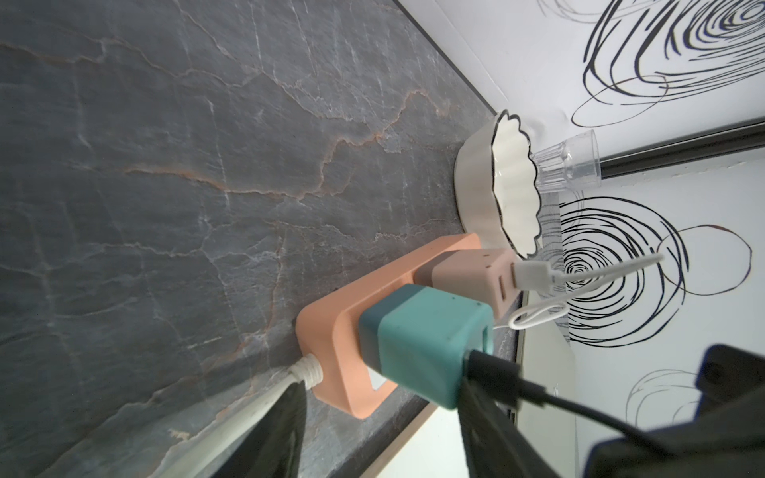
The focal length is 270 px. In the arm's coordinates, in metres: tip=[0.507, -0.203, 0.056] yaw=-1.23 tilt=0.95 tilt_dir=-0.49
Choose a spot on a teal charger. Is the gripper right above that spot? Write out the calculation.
Teal charger: pixel (423, 327)
Spot straight below the gripper: (330, 371)
Offset right in the picture: about 0.016 m
Offset up in the picture: about 0.021 m
Picture right, in the arm's axes = (cos(yaw), sin(yaw)) = (cos(-1.23), sin(-1.23)) = (0.334, -0.942)
Picture up, in the arm's axes = (-sin(yaw), cos(yaw)) = (0.942, 0.334)
Move = offset right * picture right + offset up * picture up = 0.016 * (0.334, -0.942) + 0.021 * (0.942, 0.334) = (0.025, -0.008) m
Target = tip + move = (0.507, -0.203) + (0.025, -0.008) = (0.532, -0.211) m
Length of the move = sqrt(0.025^2 + (-0.008)^2) = 0.026 m
Lined up (within 0.02 m)? 0.026 >= 0.02, so no
